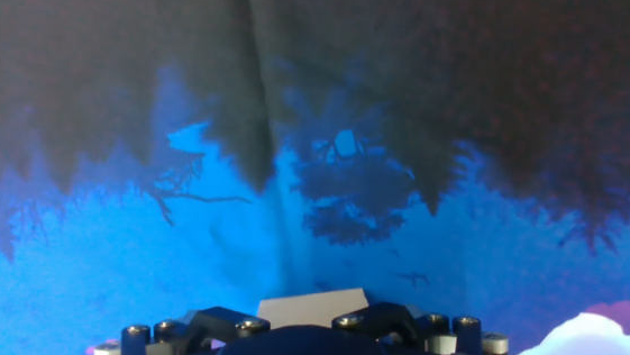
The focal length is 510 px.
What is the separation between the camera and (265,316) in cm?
27.0

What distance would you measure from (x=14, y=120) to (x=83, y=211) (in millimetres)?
63

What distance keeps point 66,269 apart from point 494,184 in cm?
24.6

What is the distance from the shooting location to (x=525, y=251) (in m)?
0.290

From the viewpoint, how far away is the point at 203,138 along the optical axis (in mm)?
284

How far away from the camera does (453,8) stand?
0.280 meters

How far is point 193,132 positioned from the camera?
283mm

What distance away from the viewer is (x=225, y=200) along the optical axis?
0.940ft

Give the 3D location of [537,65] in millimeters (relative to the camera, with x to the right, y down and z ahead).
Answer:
(123, -62, 282)

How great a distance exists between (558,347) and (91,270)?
0.884ft

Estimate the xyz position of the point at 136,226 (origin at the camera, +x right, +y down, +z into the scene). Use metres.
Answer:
(-0.101, 0.028, 0.287)

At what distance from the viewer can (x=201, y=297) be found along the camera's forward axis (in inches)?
11.44

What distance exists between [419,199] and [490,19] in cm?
10.7

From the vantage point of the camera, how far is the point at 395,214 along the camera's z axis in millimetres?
288

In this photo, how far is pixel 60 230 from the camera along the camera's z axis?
0.941ft

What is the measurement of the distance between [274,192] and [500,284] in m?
0.138

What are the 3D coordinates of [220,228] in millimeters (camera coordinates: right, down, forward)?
(-54, 29, 288)

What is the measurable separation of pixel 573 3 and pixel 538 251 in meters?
0.138
